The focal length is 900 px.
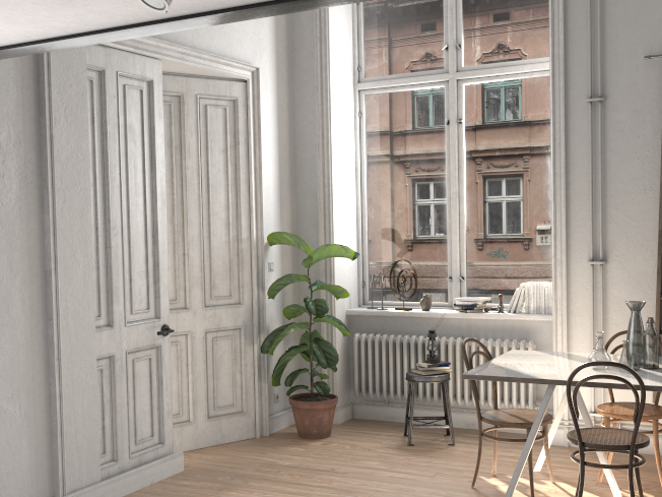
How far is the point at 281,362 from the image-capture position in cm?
707

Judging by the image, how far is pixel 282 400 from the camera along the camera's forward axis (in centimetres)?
748

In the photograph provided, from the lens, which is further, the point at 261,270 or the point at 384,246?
the point at 384,246

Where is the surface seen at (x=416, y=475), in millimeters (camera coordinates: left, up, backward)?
(-567, -1504, -5995)

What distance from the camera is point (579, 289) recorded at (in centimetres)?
668

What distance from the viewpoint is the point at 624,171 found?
21.4ft

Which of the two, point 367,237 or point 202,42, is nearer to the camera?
point 202,42

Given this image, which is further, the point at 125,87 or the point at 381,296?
the point at 381,296

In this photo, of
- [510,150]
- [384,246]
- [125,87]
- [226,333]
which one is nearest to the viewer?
[125,87]

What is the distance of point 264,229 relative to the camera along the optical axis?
7232 millimetres

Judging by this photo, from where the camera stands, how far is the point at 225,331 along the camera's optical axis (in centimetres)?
693

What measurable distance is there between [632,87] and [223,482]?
12.8 feet

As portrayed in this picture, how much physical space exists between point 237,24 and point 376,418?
344cm

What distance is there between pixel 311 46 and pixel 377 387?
2899 millimetres

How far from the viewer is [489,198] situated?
7.47 metres

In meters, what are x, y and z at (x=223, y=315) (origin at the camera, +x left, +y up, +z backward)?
(0.83, -0.52, -6.90)

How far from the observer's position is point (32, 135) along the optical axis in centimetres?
495

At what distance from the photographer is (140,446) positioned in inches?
230

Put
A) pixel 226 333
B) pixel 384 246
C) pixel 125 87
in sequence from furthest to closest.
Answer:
pixel 384 246 > pixel 226 333 > pixel 125 87

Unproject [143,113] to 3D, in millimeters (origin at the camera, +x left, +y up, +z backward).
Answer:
(1237, 891, -5896)

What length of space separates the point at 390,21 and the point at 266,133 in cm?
153

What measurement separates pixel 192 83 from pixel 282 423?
284cm

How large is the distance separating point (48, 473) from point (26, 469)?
0.17 meters
